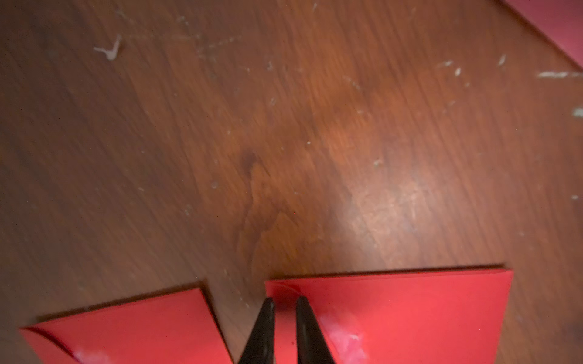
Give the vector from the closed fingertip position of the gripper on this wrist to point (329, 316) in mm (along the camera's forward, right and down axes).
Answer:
(4, 21, 10)

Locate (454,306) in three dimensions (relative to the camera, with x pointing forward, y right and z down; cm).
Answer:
(9.6, 7.8, 5.4)

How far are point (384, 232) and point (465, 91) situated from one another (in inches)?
2.33

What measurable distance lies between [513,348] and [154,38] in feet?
0.686

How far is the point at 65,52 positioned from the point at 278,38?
89mm

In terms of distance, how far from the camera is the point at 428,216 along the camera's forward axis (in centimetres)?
8.7

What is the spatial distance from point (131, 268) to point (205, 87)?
91 millimetres

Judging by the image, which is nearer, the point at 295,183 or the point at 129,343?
the point at 295,183

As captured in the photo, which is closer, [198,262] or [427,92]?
[427,92]

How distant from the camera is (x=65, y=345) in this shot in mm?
115

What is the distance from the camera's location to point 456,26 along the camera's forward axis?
7.2 cm

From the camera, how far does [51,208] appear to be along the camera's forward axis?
101mm

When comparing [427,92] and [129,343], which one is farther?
[129,343]

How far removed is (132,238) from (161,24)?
0.089 metres

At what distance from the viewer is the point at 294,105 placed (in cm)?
8.2

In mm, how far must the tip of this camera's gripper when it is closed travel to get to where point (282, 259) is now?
18

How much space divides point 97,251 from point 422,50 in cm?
16.7

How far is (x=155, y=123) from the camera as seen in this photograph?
88 millimetres

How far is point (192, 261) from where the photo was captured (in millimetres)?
99

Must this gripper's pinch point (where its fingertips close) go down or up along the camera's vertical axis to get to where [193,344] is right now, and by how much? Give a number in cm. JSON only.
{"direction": "down", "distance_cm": 2.9}

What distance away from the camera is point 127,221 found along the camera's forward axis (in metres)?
0.097

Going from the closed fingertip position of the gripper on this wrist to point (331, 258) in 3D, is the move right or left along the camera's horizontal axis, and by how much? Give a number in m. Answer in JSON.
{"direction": "right", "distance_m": 0.020}

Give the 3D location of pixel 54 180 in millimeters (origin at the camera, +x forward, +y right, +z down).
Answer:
(97, -112, -2)

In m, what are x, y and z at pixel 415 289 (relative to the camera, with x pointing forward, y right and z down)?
(0.095, 0.060, 0.046)

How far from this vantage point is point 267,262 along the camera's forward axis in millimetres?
96
